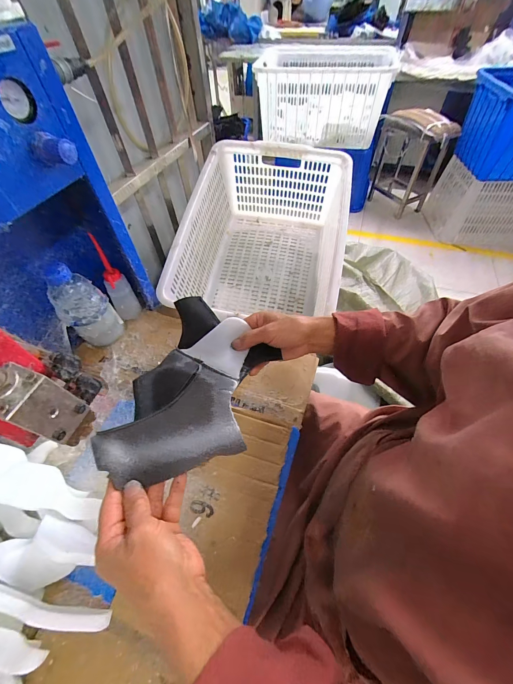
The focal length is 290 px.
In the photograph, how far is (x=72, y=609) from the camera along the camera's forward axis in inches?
11.88

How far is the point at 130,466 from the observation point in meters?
0.311

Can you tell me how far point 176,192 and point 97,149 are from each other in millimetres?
244

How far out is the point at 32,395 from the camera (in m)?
0.195

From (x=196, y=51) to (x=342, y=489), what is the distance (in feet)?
3.270

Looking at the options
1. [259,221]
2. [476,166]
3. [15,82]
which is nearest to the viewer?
[15,82]

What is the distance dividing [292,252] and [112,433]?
797 millimetres

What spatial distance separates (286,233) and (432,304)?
0.659m

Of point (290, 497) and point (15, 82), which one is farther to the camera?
point (290, 497)

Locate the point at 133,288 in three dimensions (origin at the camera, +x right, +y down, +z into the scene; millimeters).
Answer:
(-261, -115, 610)

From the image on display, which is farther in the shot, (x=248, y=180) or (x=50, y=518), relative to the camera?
(x=248, y=180)

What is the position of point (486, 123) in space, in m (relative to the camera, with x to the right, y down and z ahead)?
(1.049, -0.998, 1.306)

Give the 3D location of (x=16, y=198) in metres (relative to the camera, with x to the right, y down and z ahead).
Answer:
(-0.293, -0.176, 0.351)

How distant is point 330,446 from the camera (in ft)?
1.713

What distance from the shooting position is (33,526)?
39.2 centimetres

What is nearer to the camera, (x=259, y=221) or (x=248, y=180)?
(x=248, y=180)

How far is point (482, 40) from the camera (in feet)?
5.617

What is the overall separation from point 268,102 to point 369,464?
222.0 cm

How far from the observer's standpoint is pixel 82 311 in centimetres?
51.6

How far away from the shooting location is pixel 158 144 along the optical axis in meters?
0.751

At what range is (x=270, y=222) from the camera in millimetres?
1023

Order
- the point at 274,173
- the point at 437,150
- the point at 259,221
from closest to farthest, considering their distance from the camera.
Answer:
the point at 274,173 → the point at 259,221 → the point at 437,150

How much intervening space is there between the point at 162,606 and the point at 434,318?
0.437 m
